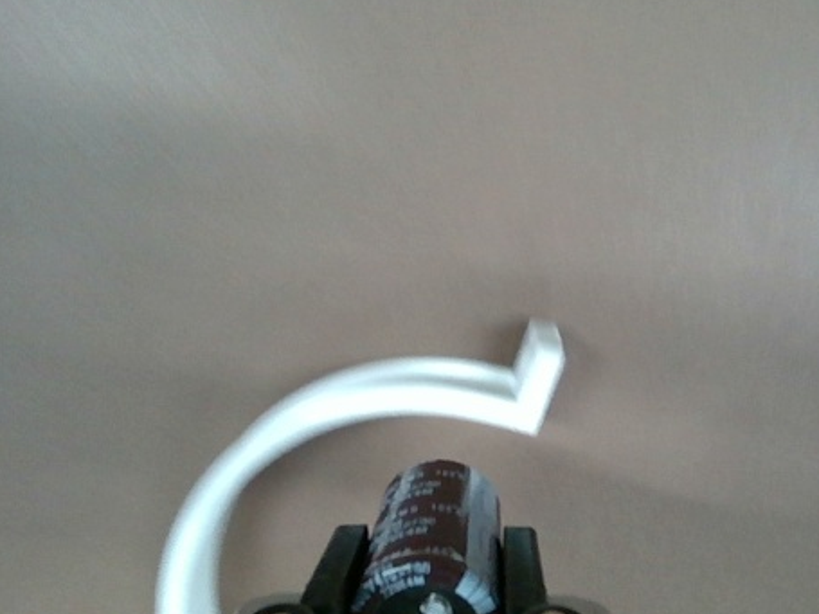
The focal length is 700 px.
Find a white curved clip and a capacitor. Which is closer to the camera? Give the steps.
White curved clip: pixel (465, 389), depth ≈ 19.2 cm
Capacitor: pixel (425, 609), depth ≈ 12.7 cm
Compare the depths: 12.7 < 19.2
Closer: capacitor
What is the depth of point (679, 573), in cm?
22.6
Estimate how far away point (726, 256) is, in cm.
20.6
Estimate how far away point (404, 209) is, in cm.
20.5
